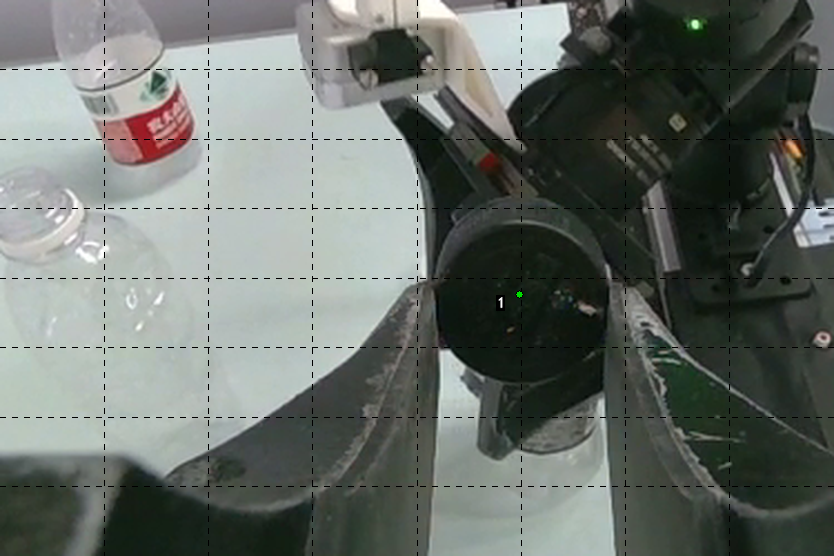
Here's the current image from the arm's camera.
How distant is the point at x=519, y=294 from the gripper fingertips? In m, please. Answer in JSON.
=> {"result_m": 0.010}
